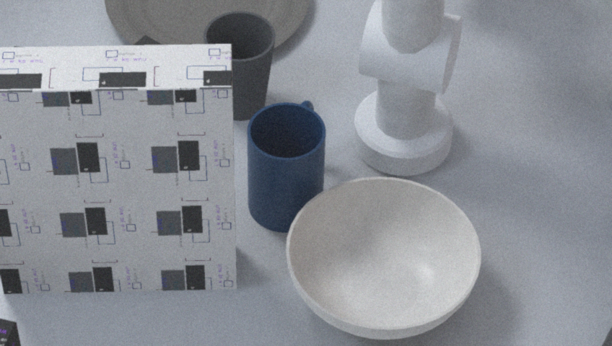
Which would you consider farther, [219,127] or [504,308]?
[504,308]

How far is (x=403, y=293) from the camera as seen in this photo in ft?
5.245

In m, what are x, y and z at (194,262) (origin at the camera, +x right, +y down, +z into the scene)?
(-0.106, 0.086, 1.568)

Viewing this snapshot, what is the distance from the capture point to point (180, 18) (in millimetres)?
1848

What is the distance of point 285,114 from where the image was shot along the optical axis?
5.338 ft

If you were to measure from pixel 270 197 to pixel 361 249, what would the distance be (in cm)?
10.5

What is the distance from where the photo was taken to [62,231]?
152.5 centimetres

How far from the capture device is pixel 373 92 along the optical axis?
173.9cm

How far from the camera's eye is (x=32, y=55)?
141.3 cm

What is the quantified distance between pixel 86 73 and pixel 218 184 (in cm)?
16.7

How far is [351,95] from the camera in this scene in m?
1.779

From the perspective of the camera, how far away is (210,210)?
151.1cm

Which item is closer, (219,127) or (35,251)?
(219,127)

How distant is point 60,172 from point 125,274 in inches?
6.16

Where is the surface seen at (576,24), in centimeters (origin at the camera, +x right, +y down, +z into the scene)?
(30.5, -16.7, 185.8)

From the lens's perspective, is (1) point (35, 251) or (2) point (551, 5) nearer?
(1) point (35, 251)

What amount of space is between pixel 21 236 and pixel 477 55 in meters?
0.573
